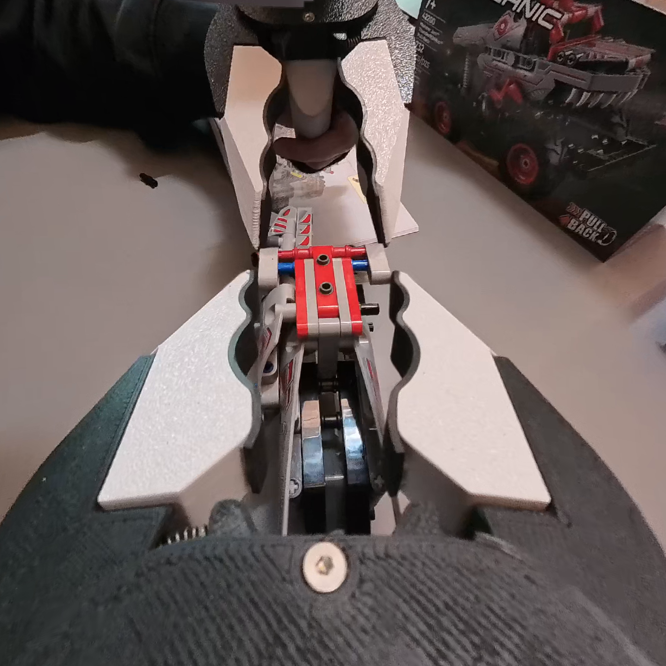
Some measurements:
Comparing the model at pixel (325, 295) and the small black pin at pixel (148, 180), the more distant object is the small black pin.
Point (193, 580) has a depth from the camera of 0.05 meters.
Of the two, the lego box at pixel (578, 93) and point (357, 333), the farther is the lego box at pixel (578, 93).
Taking depth into account, point (193, 580) and the lego box at pixel (578, 93) are 0.34 meters apart.
The distance from the camera to the table at pixel (72, 247) is 0.26 meters.
Looking at point (39, 100) and point (285, 519), the camera sits closer to point (285, 519).
Seen from the camera, point (388, 127) lies at a depth of 0.16 meters.
